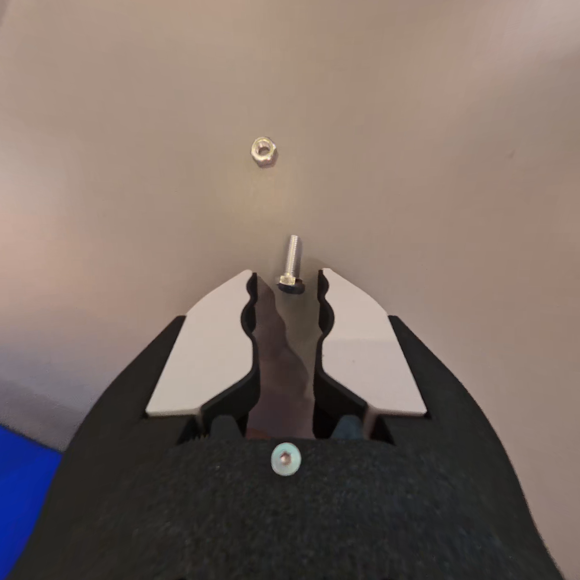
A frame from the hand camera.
[request] Which of the surface at (175, 347) or the surface at (556, 424) is the shorter distance from the camera?
[reply] The surface at (175, 347)
[request] Please give distance of the surface at (175, 347) from the surface at (546, 259). (in centimeters) A rough figure will do.
[reply] 19cm
[request] Camera distance of the surface at (546, 259) (centimeters)? A rough figure will do.
[reply] 14cm
[request] Please report the distance between the lens and the surface at (358, 148). (in centimeters) A rough figure will do.
[reply] 14cm
